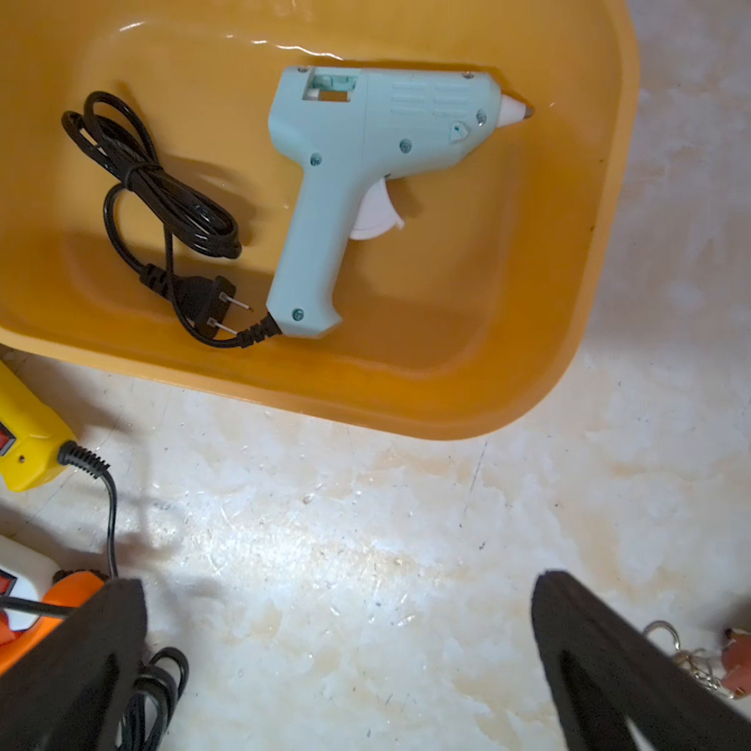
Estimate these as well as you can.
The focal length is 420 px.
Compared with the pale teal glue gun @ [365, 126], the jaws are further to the left in the image.
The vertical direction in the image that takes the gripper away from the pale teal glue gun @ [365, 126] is down.
